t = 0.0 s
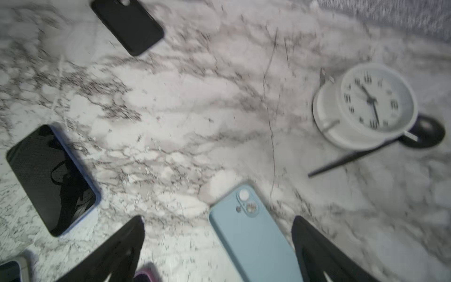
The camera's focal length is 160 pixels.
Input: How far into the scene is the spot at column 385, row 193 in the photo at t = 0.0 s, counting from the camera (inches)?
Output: 9.1
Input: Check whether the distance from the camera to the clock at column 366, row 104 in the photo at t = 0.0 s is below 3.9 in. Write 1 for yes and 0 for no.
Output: 0
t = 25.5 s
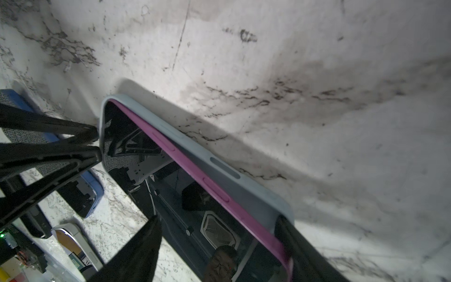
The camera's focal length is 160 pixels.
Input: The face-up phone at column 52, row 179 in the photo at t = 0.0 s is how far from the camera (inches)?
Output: 8.8
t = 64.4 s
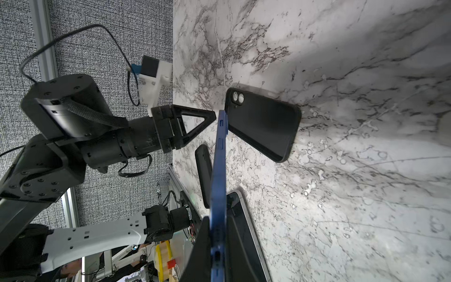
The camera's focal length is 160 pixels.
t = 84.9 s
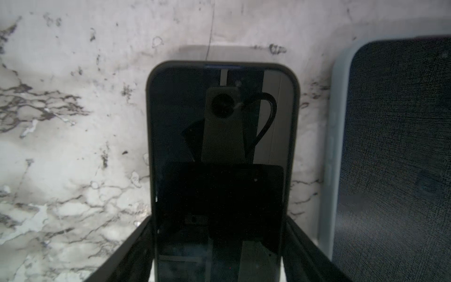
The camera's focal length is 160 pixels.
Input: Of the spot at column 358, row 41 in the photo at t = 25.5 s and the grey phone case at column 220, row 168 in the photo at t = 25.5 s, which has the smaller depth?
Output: spot at column 358, row 41 in the photo at t = 25.5 s
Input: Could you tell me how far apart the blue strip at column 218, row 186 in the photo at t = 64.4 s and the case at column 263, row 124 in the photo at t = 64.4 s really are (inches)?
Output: 6.8
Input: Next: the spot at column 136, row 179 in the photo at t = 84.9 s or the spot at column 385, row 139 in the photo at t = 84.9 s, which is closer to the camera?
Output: spot at column 385, row 139 in the photo at t = 84.9 s
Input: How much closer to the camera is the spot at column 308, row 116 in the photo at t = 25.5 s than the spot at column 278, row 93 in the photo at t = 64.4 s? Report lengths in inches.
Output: 5.3
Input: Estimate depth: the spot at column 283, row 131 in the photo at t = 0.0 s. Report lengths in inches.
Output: 9.9
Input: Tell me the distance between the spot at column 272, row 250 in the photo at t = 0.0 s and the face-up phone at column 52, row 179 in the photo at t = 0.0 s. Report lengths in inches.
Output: 12.7
